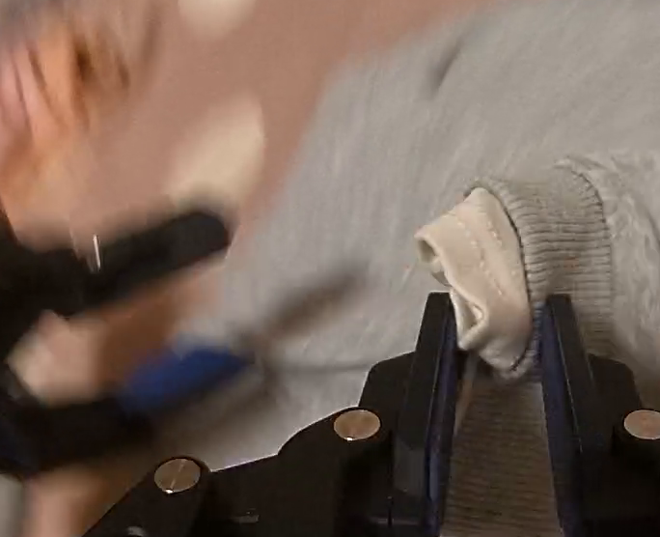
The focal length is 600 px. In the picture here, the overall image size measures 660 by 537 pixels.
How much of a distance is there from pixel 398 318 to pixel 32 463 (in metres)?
0.14

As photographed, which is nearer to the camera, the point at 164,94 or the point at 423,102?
the point at 423,102

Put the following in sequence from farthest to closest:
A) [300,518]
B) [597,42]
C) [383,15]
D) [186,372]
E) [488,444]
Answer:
[383,15], [186,372], [597,42], [488,444], [300,518]

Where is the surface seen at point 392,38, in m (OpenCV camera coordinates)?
(0.028, -0.112, 0.275)

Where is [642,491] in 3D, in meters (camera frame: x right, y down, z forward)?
(0.040, 0.033, 0.070)

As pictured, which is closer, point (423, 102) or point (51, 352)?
point (423, 102)

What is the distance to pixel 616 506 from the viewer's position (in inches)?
2.71

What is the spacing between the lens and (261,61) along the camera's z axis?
33.5 centimetres

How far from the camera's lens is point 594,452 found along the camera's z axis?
0.252ft

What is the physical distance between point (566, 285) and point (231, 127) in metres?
0.23

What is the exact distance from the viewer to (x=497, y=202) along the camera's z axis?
0.14m

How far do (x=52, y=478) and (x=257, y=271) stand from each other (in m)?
0.12

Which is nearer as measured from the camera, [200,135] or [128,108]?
[200,135]

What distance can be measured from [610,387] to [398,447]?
0.117ft

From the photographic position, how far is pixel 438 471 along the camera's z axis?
8.3cm

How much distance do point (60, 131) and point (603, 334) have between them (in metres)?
0.40

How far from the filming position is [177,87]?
374 mm

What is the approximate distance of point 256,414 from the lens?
0.21m

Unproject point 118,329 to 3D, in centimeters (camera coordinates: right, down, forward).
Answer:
(-10.9, 3.4, 29.1)

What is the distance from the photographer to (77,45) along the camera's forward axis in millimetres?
403

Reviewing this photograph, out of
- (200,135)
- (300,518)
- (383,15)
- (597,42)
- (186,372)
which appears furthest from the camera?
(200,135)

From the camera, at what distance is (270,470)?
0.08 m

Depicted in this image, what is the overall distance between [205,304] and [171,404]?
0.05m
